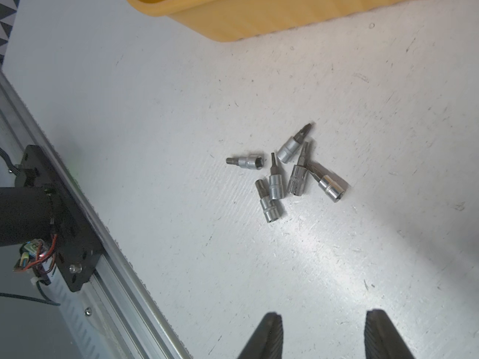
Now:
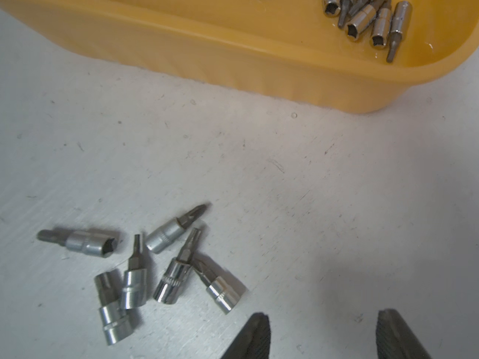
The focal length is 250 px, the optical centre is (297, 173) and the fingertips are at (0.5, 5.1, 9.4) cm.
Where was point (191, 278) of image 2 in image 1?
[308, 177]
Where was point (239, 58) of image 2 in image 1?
out of view
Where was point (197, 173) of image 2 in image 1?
[302, 101]
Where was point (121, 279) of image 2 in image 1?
[268, 182]
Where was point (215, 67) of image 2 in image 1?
[297, 6]
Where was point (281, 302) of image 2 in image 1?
[379, 194]
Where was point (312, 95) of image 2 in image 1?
out of view
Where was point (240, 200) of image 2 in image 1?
[335, 115]
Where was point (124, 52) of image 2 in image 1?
[244, 25]
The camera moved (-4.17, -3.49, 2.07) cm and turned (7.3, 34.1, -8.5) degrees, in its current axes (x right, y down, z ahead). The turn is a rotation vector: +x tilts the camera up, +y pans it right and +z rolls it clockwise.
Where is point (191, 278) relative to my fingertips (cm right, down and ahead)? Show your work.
Same point in image 1: (308, 177)
Lens distortion: small, but non-square pixels can throw off triangulation
Depth by eye ≈ 14.0 cm
Right of the camera ≈ -6.0 cm
Down from the camera ≈ 5.5 cm
Offset = (right, down, depth) − fingertips = (-6.0, 5.5, 14.0) − (0.5, 5.1, 9.4) = (-6.5, 0.4, 4.6) cm
Would closing now pinch that exact spot? no
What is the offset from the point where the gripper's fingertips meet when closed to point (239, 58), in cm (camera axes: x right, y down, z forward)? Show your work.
Same point in image 1: out of view, so can't triangulate
Depth by eye ≈ 11.3 cm
Right of the camera ≈ -2.7 cm
Down from the camera ≈ -4.9 cm
Offset = (right, down, depth) − fingertips = (-2.7, -4.9, 11.3) − (0.5, 5.1, 9.4) = (-3.2, -10.0, 1.9) cm
Would closing now pinch that exact spot? no
